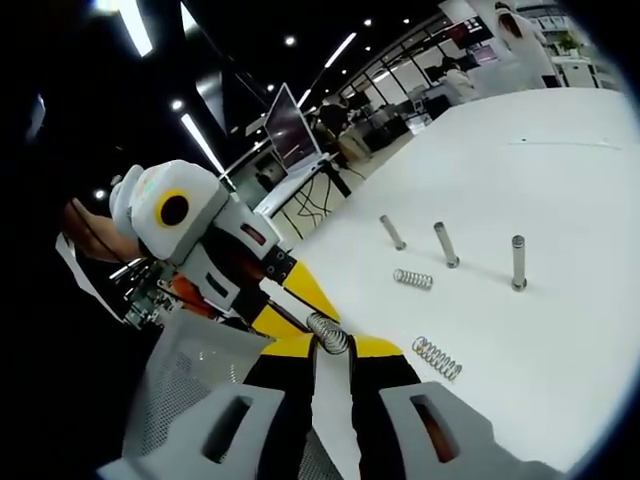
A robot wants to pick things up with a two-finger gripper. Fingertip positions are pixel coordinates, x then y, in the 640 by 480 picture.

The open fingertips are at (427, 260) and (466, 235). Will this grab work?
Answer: Yes

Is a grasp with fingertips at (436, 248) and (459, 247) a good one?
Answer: Yes

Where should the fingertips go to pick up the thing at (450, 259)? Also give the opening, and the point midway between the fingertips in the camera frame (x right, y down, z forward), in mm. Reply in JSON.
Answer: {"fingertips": [[429, 254], [464, 239]], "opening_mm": 42, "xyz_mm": [127, 3, 200]}

